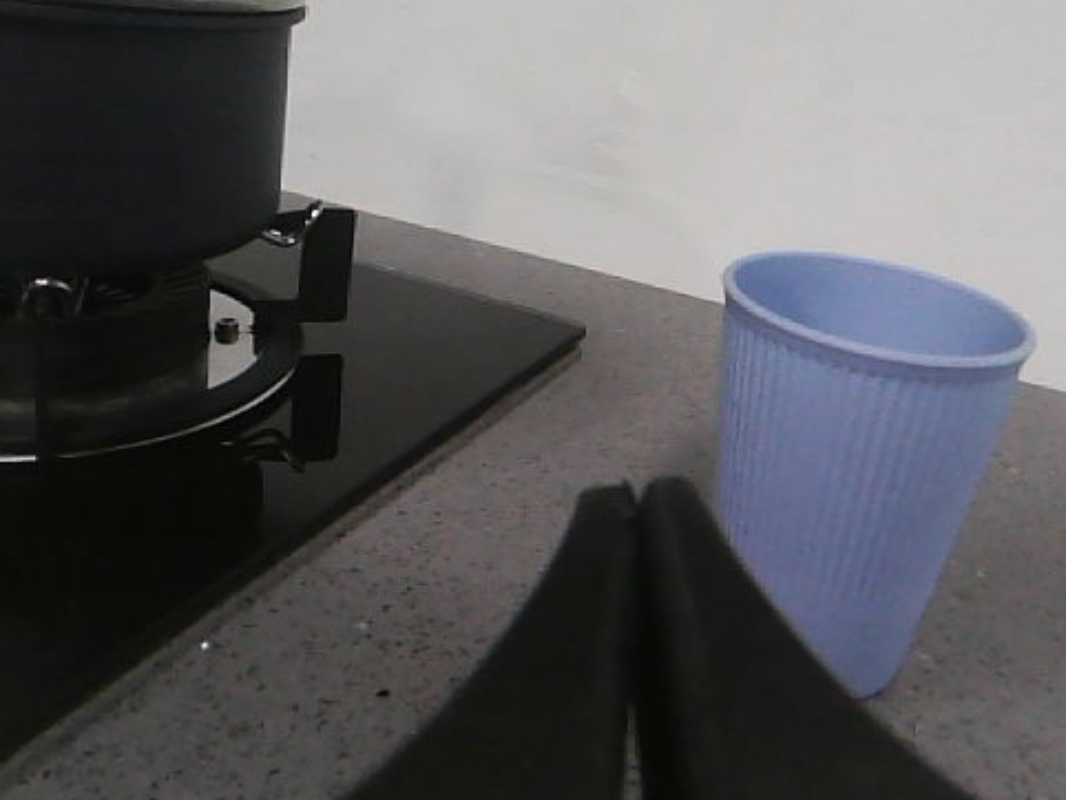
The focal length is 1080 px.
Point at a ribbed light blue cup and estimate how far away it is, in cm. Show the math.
Position in the image: (870, 370)
Opposite edges: (721, 415), (963, 511)
Span in the image = sqrt((963 - 721)**2 + (511 - 415)**2) = 260 px
Real span ~ 6.6 cm
Distance = focal length * real span / span in the image = 1080 * 6.6 / 260 = 27.4 cm
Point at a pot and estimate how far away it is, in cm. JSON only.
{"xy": [113, 54], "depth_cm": 31.9}
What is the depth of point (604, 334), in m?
0.537
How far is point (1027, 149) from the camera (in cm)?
54.6
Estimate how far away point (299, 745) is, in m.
0.255
